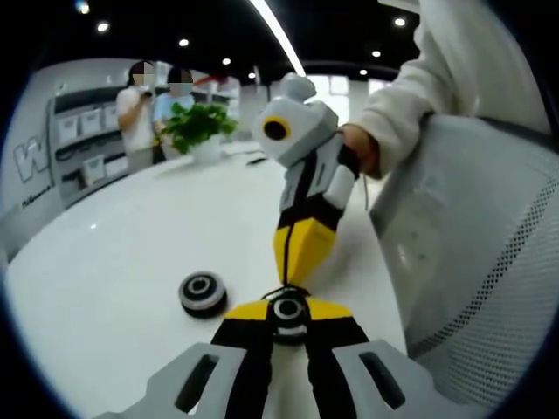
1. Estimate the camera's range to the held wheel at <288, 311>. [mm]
Roughly 118mm.
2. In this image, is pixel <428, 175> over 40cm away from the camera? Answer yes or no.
No
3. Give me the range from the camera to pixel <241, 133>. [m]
I'd say 4.404m.
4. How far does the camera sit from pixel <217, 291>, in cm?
It's roughly 13.2cm from the lens.
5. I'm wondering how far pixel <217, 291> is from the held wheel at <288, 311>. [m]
roughly 0.059m
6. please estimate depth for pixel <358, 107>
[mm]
Roughly 4071mm.
